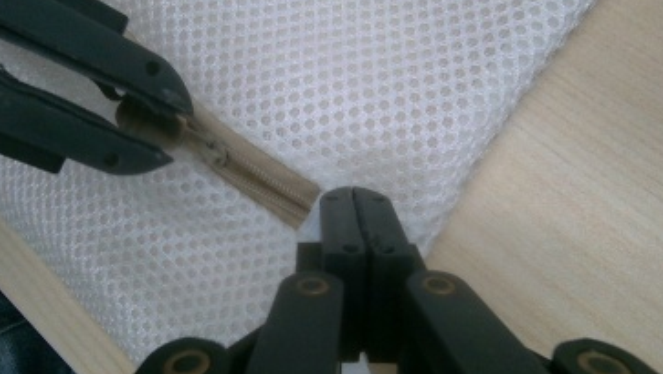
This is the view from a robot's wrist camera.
Please report the distance between the lens and the spot at <305, 227>. Round it. The spot at <305, 227> sits about 11 centimetres away.
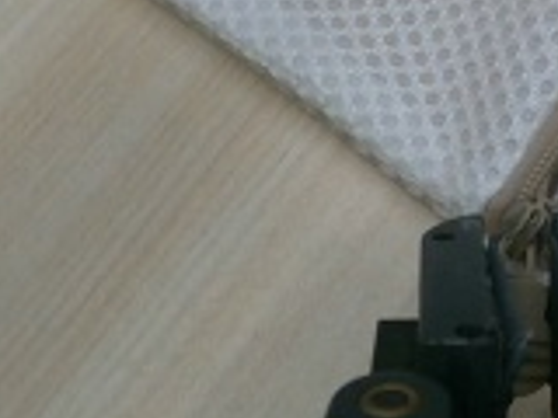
Please report the distance between the lens and the spot at <64, 74>. Round it. The spot at <64, 74> sits about 17 centimetres away.
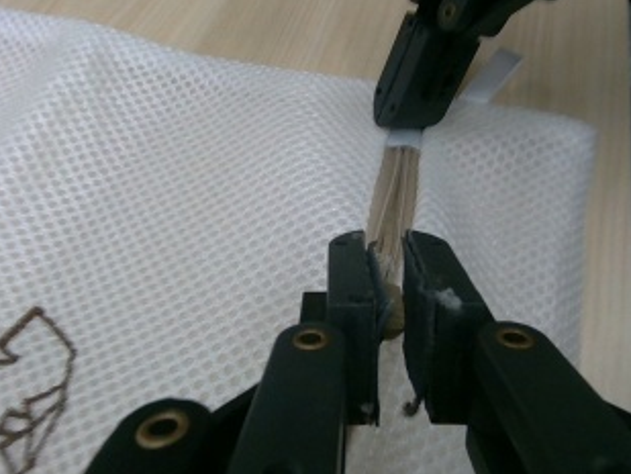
Please report the distance between the lens and the spot at <536, 246>. Round it. The spot at <536, 246> sits about 14 centimetres away.
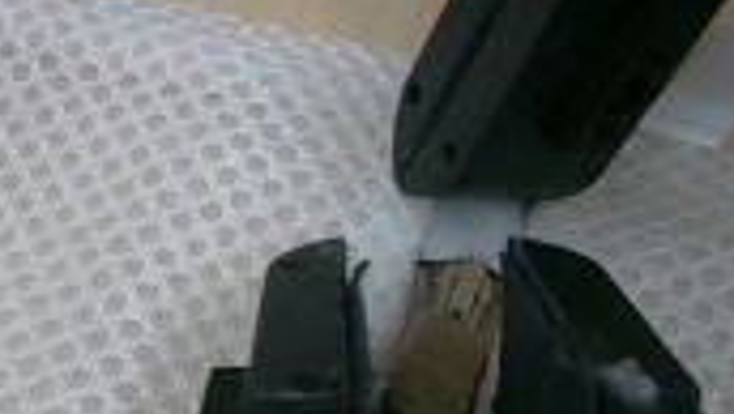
Please report the distance between the lens and the spot at <501, 32>. Round it. The spot at <501, 32> sits about 10 centimetres away.
